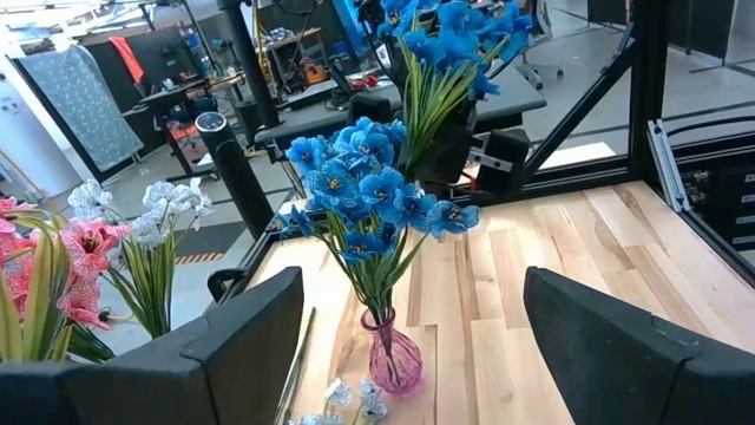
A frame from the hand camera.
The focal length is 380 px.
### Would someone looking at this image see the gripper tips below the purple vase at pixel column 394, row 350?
No.

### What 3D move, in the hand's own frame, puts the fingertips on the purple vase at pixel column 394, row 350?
Right: 4 millimetres; down: 219 millimetres; forward: 239 millimetres.

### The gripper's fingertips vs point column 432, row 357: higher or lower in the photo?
Higher.

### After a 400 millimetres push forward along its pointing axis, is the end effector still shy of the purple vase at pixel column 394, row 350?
No.

